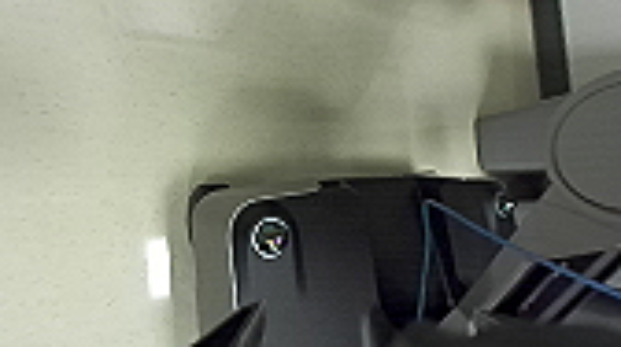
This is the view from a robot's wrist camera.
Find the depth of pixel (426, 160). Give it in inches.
Maybe 41.2 inches.
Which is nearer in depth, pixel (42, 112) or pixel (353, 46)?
The nearer one is pixel (42, 112).
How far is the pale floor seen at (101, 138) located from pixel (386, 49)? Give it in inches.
About 30.5 inches, straight-line.
